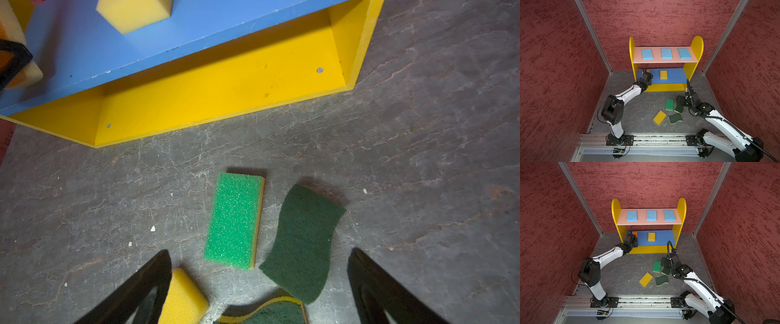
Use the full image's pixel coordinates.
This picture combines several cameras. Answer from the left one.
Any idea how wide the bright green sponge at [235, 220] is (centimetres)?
7 centimetres.
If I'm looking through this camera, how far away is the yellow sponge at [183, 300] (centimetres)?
23 centimetres.
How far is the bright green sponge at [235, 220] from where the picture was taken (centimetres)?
25 centimetres.
